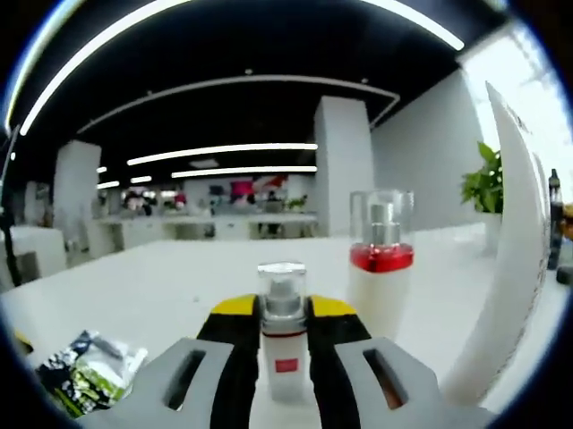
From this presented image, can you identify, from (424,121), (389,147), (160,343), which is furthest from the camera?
(389,147)

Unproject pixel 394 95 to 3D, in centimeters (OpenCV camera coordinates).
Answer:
(166.0, -179.4, 210.6)

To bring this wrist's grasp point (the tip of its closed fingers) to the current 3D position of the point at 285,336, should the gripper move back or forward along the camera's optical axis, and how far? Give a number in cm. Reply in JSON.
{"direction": "back", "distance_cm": 3.4}

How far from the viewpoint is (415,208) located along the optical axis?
7.059 feet

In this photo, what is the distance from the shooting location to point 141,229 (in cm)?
196.4

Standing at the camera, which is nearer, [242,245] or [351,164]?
[242,245]

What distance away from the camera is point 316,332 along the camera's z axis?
7.0 cm

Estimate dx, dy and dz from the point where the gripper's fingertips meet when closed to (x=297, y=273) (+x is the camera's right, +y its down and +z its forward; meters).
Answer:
(-0.004, -0.023, -0.031)

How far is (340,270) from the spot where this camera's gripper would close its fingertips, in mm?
333

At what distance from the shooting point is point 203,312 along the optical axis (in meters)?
0.242

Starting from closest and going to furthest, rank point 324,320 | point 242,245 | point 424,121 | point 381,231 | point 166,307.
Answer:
point 324,320 < point 381,231 < point 166,307 < point 242,245 < point 424,121

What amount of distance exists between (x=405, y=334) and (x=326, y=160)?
8.182ft

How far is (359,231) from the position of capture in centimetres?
11.4

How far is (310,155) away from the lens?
439.5 centimetres

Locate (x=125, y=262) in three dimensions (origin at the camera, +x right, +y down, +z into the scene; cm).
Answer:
(-49.0, 15.2, 41.8)

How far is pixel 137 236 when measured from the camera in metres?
1.931

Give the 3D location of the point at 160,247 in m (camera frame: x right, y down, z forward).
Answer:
(-0.518, 0.141, 0.662)

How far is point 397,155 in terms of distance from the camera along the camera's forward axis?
8.219ft

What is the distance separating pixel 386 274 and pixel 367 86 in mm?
2906

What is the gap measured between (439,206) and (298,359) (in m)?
2.461

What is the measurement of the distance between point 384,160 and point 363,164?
0.829m

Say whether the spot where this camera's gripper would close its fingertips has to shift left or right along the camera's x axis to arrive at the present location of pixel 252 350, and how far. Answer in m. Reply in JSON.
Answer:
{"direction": "left", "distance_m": 0.025}

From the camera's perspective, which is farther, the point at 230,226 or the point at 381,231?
the point at 230,226

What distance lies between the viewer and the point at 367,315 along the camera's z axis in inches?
3.71

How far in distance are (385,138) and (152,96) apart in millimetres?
3865

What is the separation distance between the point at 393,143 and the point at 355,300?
3256 millimetres
